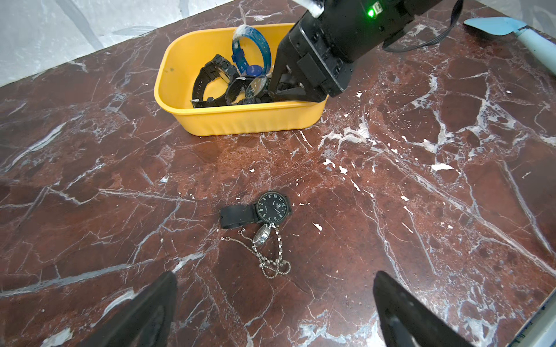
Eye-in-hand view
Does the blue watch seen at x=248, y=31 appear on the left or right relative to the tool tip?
The answer is left.
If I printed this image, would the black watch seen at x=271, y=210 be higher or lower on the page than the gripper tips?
The black watch seen at x=271, y=210 is higher in the image.
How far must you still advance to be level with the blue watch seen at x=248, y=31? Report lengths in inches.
About 11.0 inches, forward only.
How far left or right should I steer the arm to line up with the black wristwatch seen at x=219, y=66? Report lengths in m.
About 0.088 metres left.
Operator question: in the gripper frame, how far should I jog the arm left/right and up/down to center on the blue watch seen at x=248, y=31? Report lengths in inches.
It's 1.7 inches left and 5.2 inches up in the gripper's frame.
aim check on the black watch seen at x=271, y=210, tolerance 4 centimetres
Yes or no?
no
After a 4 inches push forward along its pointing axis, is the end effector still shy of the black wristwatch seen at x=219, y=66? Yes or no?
yes
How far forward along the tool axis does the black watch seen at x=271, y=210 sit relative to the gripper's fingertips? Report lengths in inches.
About 5.2 inches, forward only.
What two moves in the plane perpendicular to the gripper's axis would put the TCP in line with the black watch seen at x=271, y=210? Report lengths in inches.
You'd move 0.3 inches left and 2.3 inches down.
